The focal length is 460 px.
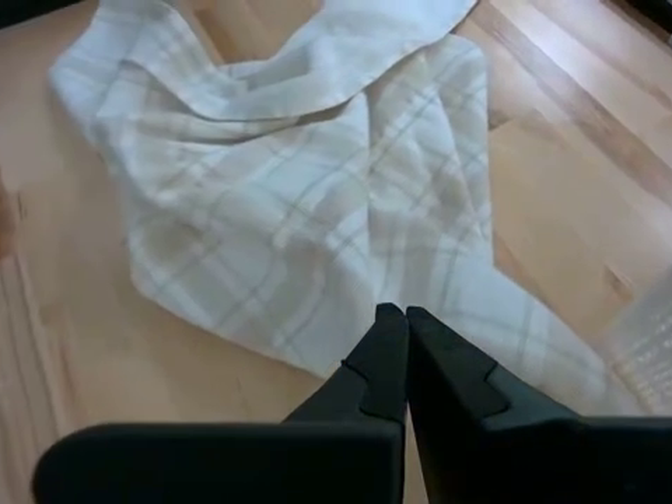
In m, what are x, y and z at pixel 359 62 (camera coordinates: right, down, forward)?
(0.017, -0.138, 0.331)

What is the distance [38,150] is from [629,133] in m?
0.441

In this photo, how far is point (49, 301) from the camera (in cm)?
30.3

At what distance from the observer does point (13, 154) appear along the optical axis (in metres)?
0.358

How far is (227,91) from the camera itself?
1.109 feet

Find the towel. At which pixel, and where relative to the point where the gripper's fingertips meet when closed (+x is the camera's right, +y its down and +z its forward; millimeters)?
(308,184), offset (-35, -57, 153)

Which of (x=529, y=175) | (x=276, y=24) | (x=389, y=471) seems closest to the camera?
(x=389, y=471)

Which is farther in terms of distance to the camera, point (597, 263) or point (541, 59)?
point (541, 59)

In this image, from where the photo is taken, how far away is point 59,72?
38.8 cm

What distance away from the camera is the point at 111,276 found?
12.08 inches

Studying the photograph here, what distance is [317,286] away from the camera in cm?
24.6

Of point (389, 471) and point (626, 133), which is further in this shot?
point (626, 133)

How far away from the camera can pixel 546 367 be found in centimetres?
18.6

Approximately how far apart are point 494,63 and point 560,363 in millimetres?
265

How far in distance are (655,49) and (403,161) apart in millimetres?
240

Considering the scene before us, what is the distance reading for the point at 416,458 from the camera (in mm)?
241

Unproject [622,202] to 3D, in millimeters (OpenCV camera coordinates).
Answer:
(196, -34, 294)

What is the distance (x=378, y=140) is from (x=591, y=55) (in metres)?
0.197
